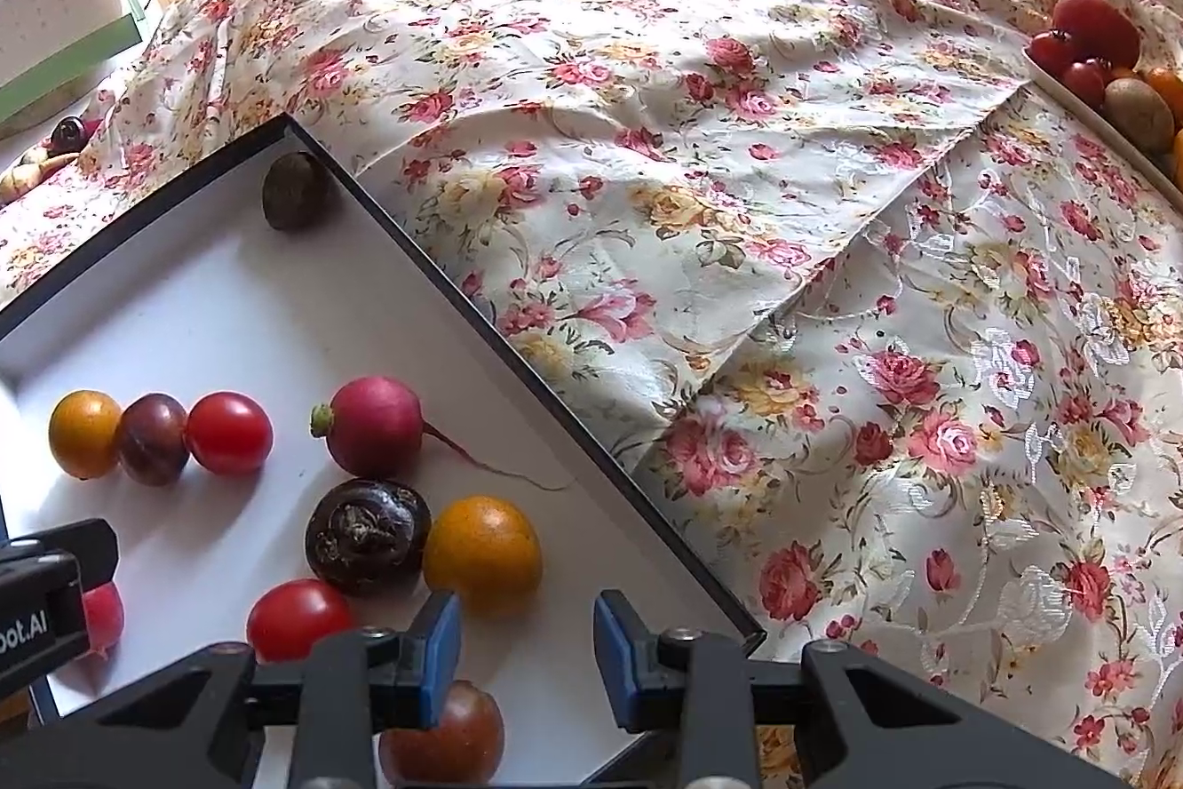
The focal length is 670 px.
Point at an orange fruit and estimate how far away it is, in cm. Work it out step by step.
Location: (484, 551)
Endpoints: (433, 523), (537, 586)
Apparent size = √((537 - 433)² + (586 - 523)²) = 122 px
Actual size ≈ 3.7 cm
Depth = focal length × actual size / apparent size = 670 × 3.7 / 122 = 20.3 cm
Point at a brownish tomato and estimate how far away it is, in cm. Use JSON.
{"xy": [459, 752], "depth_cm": 17.1}
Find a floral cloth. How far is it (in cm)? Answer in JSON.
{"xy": [716, 130], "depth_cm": 29.1}
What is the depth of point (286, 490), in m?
0.242
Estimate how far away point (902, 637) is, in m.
0.169
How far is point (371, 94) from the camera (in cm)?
31.3
